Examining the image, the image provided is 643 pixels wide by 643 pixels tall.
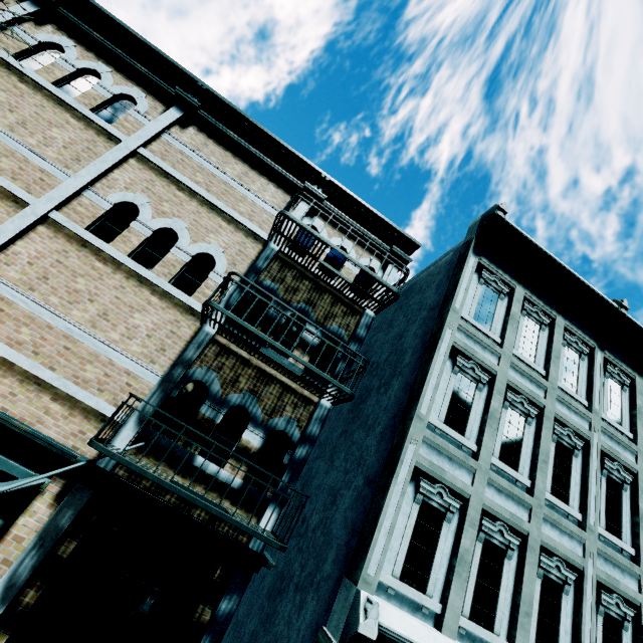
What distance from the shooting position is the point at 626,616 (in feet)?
23.1

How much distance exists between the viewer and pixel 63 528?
4.93m

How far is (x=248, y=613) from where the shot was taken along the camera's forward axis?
26.9ft

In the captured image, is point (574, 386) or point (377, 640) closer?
point (377, 640)

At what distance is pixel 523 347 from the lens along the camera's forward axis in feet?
29.3

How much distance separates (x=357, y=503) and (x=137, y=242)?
7.31 metres

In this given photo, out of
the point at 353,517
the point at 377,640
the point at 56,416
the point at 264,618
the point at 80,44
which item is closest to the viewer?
the point at 377,640

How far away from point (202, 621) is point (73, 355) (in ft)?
16.5

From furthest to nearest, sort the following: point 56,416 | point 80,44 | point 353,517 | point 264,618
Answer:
1. point 80,44
2. point 264,618
3. point 353,517
4. point 56,416

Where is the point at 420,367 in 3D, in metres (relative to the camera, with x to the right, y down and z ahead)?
(2.37, 1.10, 7.71)

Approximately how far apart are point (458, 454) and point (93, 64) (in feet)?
41.5

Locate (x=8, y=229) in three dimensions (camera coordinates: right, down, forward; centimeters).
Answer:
(-585, -172, 601)

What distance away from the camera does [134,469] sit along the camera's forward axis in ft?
14.7

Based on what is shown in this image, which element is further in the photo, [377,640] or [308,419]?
[308,419]

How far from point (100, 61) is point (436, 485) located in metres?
12.7

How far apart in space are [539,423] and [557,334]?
9.49ft

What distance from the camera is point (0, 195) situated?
629cm

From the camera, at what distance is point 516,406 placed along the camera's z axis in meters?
7.99

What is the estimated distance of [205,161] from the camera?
8250mm

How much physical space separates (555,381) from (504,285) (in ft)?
9.45

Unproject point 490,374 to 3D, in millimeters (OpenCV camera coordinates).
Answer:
(4241, 1321, 8055)

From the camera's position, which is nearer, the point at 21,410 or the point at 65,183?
the point at 21,410

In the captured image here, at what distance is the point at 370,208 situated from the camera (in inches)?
365
